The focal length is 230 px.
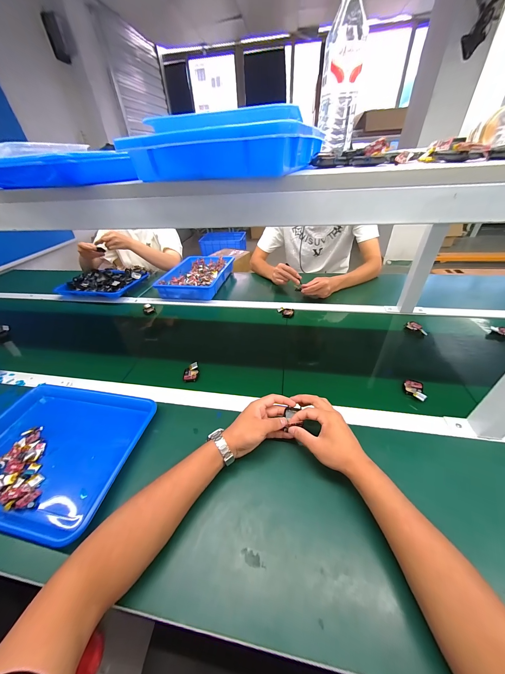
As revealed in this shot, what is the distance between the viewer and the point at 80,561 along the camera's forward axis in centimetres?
26.9

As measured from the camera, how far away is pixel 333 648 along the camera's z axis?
0.26m

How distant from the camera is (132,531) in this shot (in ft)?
0.96

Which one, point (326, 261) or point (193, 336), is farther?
point (193, 336)

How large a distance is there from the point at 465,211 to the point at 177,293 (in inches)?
32.65

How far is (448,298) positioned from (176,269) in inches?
89.65

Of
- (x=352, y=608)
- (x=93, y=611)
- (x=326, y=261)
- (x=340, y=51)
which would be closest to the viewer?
(x=93, y=611)

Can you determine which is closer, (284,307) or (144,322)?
(284,307)

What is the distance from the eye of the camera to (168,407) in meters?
0.49

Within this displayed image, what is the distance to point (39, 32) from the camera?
1587mm

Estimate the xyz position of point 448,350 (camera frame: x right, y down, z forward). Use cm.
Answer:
(53.3, 3.8, 63.2)

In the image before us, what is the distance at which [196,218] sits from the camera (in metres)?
0.32

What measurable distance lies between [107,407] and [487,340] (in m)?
0.99

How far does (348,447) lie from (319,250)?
88.7cm

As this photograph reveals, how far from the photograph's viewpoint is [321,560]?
0.31m

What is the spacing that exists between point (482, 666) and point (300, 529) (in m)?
0.19

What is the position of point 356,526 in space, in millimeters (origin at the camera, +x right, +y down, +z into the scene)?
(149, 271, 333)

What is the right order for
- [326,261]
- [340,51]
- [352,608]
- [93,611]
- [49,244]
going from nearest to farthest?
[93,611]
[352,608]
[340,51]
[326,261]
[49,244]

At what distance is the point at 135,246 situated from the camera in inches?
38.22

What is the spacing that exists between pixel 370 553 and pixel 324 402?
0.20 m

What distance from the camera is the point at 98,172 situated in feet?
0.96

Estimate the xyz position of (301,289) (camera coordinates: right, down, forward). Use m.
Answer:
(0.179, -0.171, 0.842)

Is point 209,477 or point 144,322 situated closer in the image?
point 209,477
